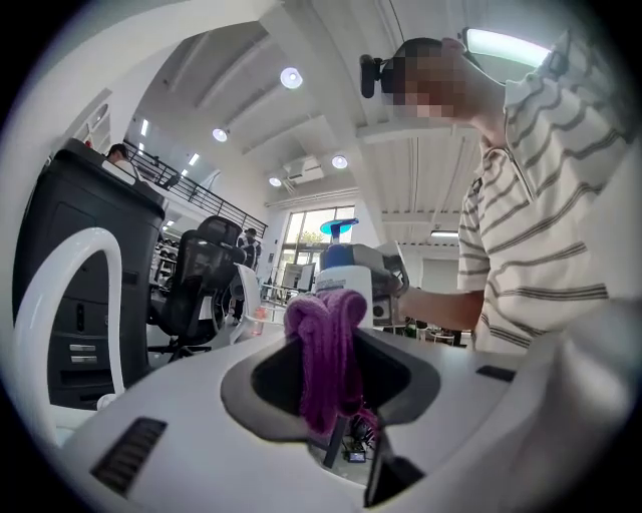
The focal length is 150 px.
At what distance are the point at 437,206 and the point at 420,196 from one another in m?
0.36

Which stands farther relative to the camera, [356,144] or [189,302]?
[356,144]

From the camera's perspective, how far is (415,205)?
2.51m

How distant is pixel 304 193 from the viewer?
19.251ft

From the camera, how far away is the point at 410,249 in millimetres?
4144

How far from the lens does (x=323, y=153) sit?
468.6 cm

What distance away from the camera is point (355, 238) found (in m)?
4.85

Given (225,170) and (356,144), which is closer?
(356,144)

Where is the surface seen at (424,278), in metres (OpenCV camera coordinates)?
(2.935, 0.667, 3.902)

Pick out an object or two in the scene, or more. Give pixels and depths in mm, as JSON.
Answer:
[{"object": "dispenser", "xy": [343, 273], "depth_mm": 138}]

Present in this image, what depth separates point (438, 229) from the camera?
2.82 meters

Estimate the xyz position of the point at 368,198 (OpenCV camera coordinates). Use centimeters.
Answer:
(71.5, -89.1, 226.7)

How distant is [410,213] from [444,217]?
68.0 centimetres

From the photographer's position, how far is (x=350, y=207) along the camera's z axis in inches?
220.94

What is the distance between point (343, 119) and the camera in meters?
1.13

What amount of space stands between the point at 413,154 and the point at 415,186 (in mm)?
651

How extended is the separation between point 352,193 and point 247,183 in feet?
13.83
